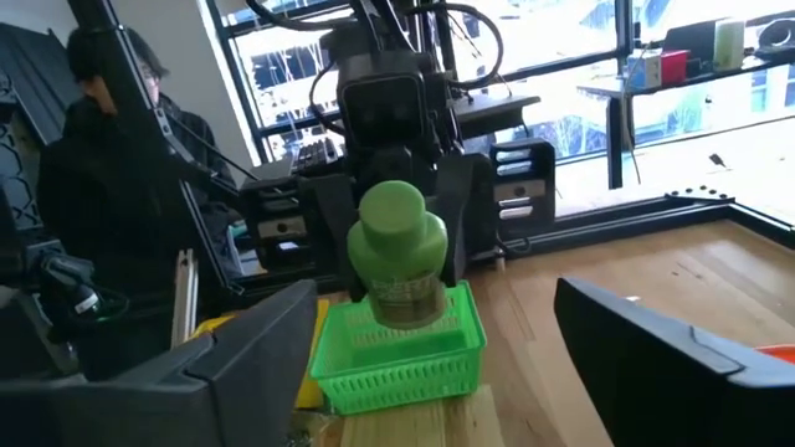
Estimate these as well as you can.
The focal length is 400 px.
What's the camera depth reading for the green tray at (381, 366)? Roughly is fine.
327 mm
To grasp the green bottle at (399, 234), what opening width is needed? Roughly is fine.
36 mm
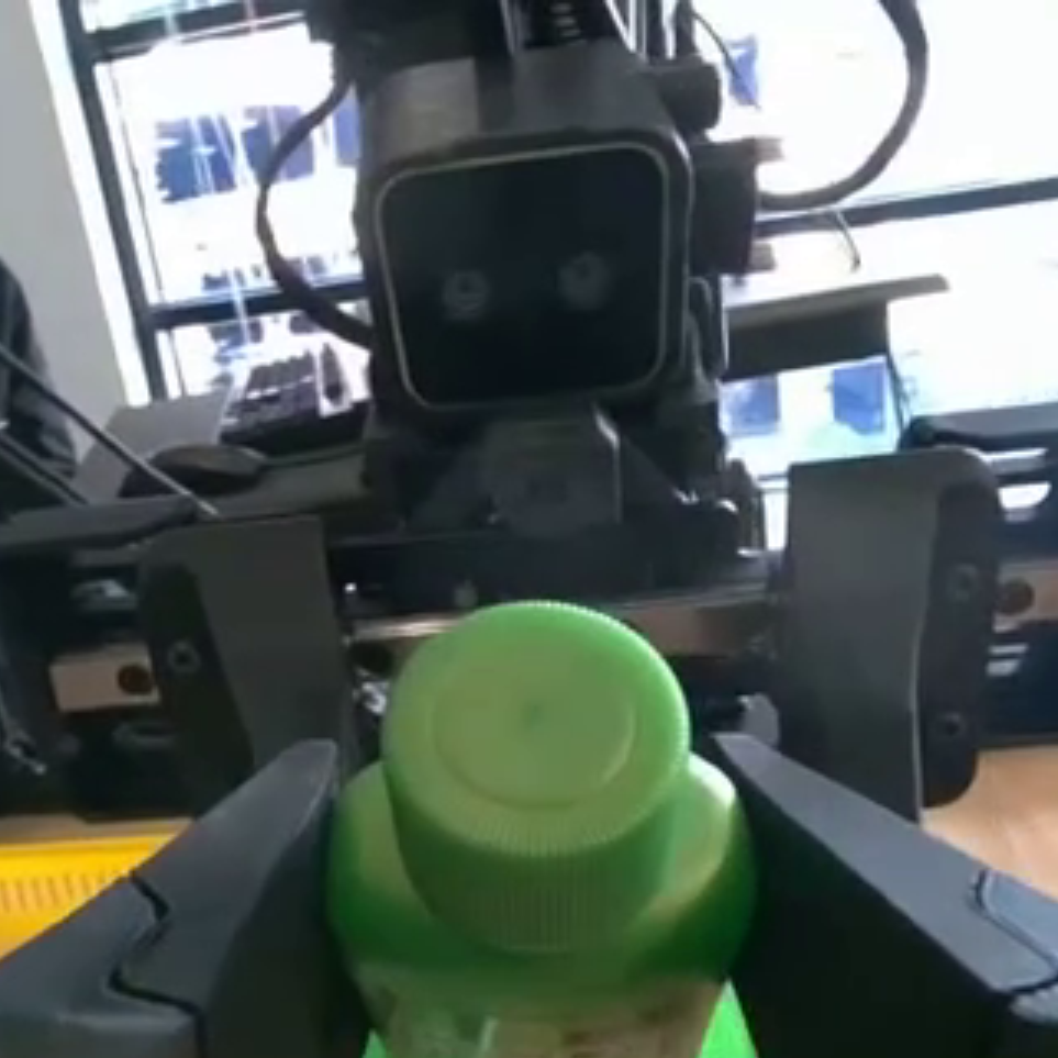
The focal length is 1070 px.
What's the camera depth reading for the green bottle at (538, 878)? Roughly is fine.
71 mm
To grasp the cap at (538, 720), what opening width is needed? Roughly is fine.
20 mm
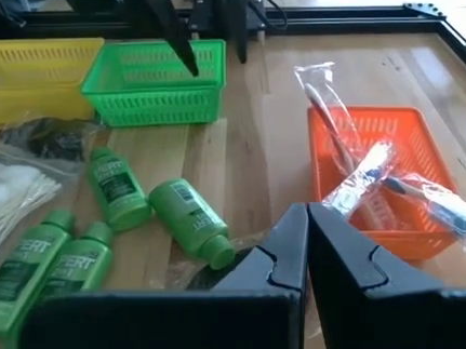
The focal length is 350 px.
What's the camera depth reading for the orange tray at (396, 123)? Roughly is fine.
353 mm
